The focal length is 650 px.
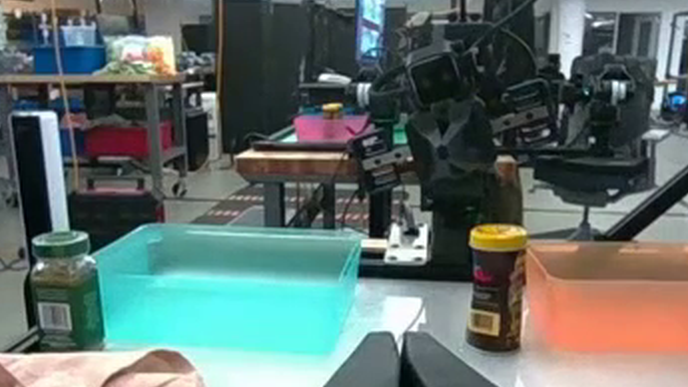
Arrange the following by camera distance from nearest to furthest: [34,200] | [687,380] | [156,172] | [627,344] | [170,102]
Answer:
[687,380] → [627,344] → [34,200] → [156,172] → [170,102]

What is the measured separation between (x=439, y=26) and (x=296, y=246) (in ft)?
0.940

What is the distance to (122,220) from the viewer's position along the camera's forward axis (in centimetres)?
352.2

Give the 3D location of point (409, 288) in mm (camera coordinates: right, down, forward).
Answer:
(74, 108, 724)

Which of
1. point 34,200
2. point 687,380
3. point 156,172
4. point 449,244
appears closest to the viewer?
point 687,380

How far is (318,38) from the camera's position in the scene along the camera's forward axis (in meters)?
3.455

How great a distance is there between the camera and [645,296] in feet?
1.817

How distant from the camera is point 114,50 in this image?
4.505 metres

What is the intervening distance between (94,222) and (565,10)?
3383mm

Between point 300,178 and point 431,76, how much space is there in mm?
1177

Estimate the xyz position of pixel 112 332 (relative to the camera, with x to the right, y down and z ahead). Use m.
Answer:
(-0.213, 0.127, 0.583)

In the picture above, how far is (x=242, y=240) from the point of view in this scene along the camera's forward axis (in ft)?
2.483

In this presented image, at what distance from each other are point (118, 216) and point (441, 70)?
10.532 ft

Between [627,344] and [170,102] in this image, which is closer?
[627,344]

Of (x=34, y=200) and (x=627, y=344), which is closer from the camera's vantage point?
(x=627, y=344)

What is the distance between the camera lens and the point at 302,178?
5.767ft

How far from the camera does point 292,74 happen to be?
518.9cm

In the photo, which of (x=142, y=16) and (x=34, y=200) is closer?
(x=34, y=200)

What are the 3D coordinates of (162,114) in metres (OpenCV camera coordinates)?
(-1.340, -0.573, 4.833)

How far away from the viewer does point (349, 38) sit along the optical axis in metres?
3.478

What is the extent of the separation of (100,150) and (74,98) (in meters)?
0.404

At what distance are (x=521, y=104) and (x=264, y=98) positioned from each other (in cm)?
471.1

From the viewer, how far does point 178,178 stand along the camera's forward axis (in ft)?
16.201
